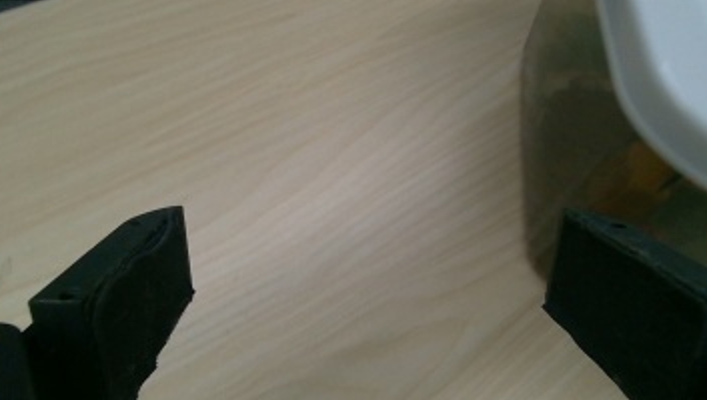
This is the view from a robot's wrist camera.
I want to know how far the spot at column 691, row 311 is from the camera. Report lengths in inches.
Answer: 2.5 in
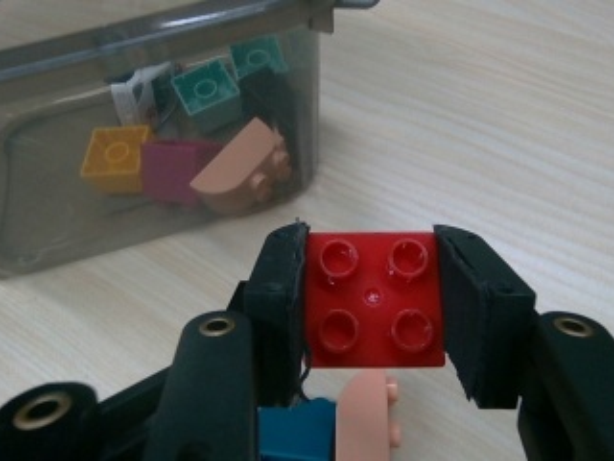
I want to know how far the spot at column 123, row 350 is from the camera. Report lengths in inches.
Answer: 8.2 in
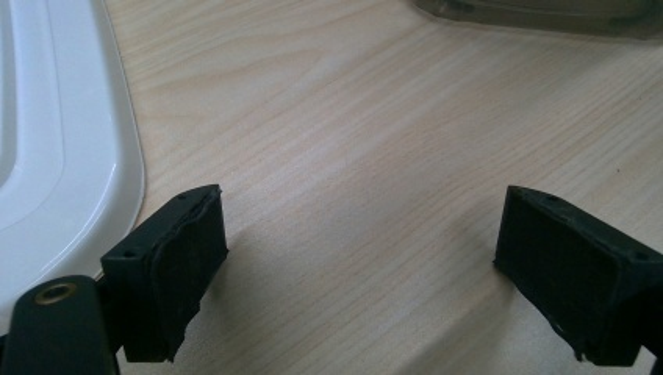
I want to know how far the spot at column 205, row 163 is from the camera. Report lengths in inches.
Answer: 4.8 in
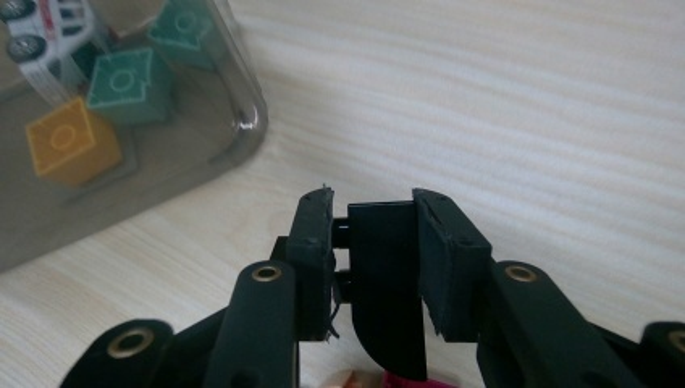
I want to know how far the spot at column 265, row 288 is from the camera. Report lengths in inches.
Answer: 2.6 in
